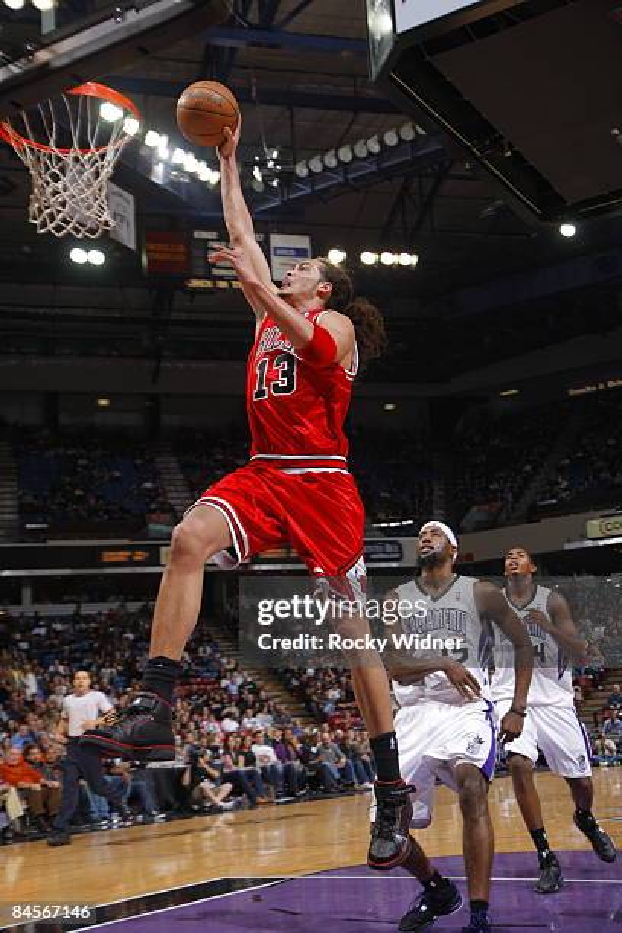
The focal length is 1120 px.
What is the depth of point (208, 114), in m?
4.36
